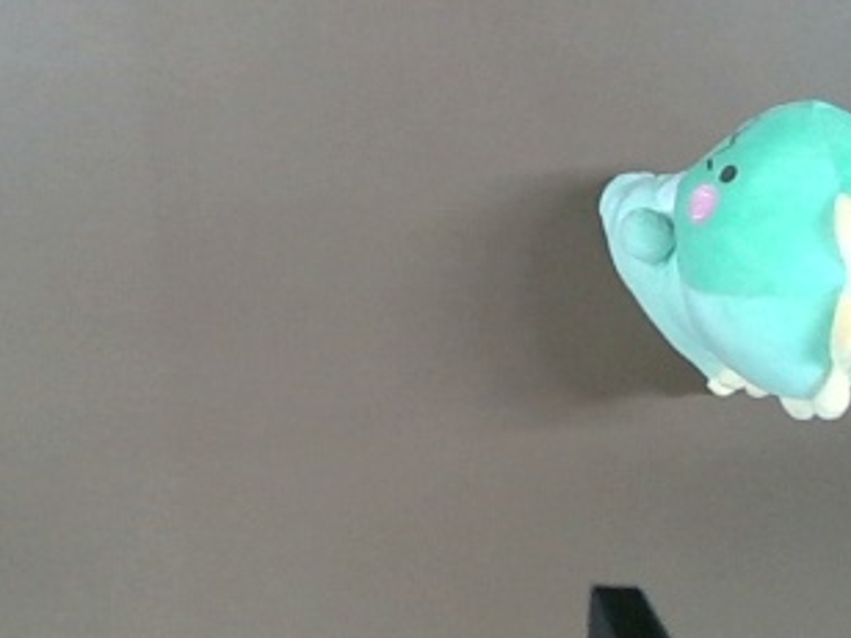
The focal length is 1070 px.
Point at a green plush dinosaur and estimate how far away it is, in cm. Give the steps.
Position in the image: (780, 258)
Edges: (729, 137), (848, 408)
Apparent span = sqrt((848 - 729)^2 + (408 - 137)^2) = 296 px
Physical span: about 12.2 cm
Distance from the camera = focal length * physical span / apparent span = 1070 * 12.2 / 296 = 44.1 cm
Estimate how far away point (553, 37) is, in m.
0.596
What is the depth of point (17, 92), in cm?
60.8
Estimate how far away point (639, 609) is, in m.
0.140
